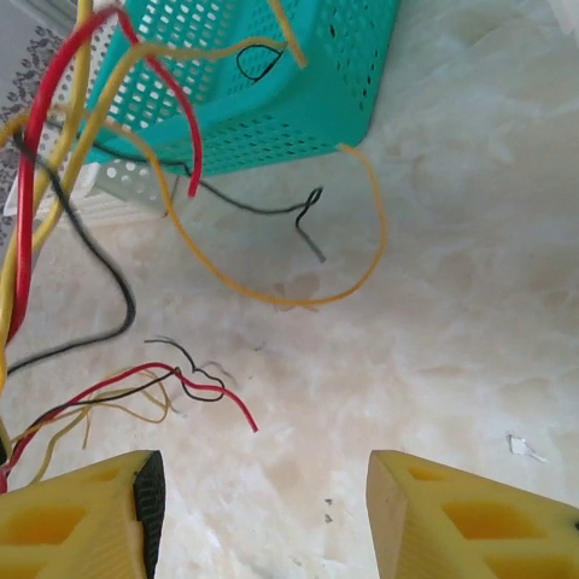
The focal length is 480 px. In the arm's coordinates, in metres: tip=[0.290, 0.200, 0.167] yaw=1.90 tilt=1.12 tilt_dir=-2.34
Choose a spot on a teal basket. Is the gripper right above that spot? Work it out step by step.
Teal basket: at (294, 113)
Where the gripper would land: (518, 505)
Offset right in the picture ≈ -0.049 m
Offset up in the picture ≈ 0.202 m
Picture right, in the arm's axes = (cos(yaw), sin(yaw)) = (cos(1.90), sin(1.90)) = (-0.323, 0.946)
Picture up, in the arm's axes = (-sin(yaw), cos(yaw)) = (-0.946, -0.323)
Move = offset right × picture right + offset up × picture up = -0.049 × (-0.323, 0.946) + 0.202 × (-0.946, -0.323) = (-0.175, -0.112) m
Goal = tip + move = (0.290, 0.200) + (-0.175, -0.112) = (0.115, 0.088) m
Distance to move = √((-0.175)² + (-0.112)²) = 0.208 m
Lined up (within 0.02 m)? 0.208 ≥ 0.02, so no
